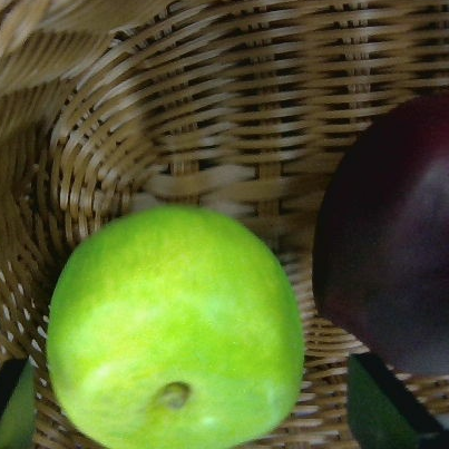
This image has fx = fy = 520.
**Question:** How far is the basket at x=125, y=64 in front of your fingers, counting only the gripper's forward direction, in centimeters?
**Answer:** 3.0 centimeters

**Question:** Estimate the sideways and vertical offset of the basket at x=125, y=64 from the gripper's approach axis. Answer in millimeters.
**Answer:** Left: 20 millimeters and up: 96 millimeters

